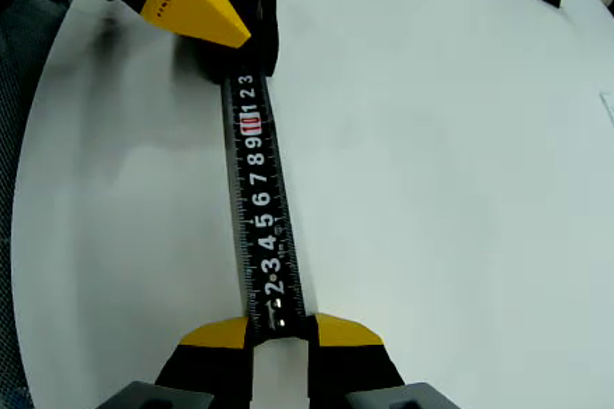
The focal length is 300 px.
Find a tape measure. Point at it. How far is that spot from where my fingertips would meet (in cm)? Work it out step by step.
Where the fingertips would meet: at (290, 303), depth ≈ 12.5 cm
Tape measure: at (264, 232), depth ≈ 12.0 cm
Forward = object depth − fingertip depth = 12.0 − 12.5 = -0.5 cm
Right of the fingertips ≈ -1.1 cm
Down from the fingertips ≈ -3.5 cm
Total distance = √(forward² + right² + down²) = √((-0.5)² + (-1.1)² + (-3.5)²) = 3.7 cm
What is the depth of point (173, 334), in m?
0.122
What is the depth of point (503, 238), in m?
0.134
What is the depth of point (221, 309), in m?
0.127
